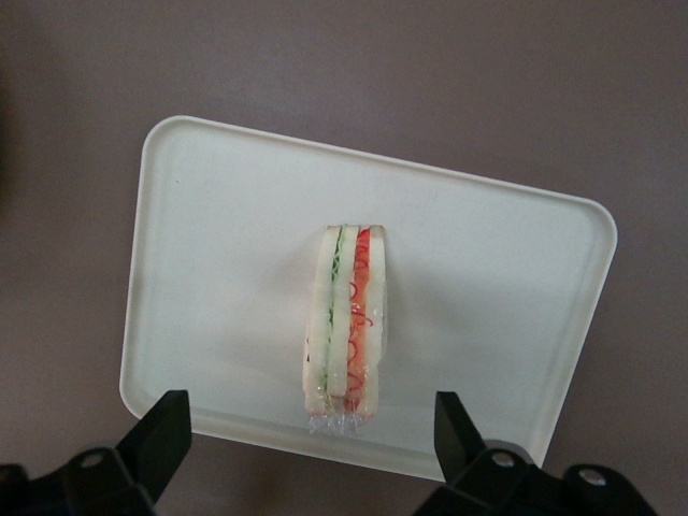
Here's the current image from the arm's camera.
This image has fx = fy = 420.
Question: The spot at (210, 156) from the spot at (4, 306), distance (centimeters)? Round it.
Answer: It comes to 23 centimeters.

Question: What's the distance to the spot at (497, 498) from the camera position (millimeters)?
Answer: 90 millimeters from the camera.

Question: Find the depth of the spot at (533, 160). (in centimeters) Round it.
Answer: Roughly 32 centimeters from the viewpoint.

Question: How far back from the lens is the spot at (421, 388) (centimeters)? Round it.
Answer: Roughly 36 centimeters.

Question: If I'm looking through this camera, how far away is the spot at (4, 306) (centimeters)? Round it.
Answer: 36 centimeters or so.

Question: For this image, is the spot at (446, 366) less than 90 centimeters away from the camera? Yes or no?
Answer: Yes

